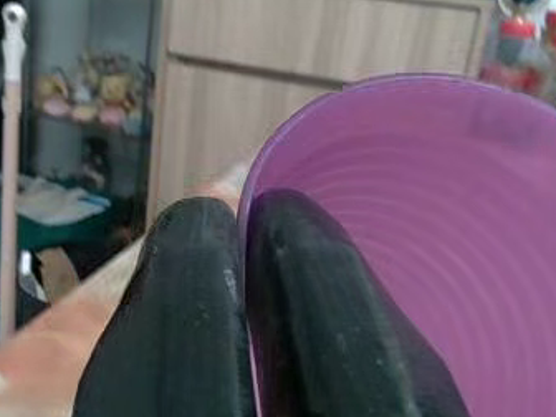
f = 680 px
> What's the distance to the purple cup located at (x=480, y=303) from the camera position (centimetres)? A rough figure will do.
14 centimetres, roughly.
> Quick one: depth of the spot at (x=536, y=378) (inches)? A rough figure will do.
Somewhere near 5 inches.
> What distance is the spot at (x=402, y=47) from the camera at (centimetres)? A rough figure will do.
I'd say 112 centimetres.
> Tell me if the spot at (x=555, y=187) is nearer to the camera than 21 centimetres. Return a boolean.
true
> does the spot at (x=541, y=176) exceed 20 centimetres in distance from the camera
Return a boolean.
false
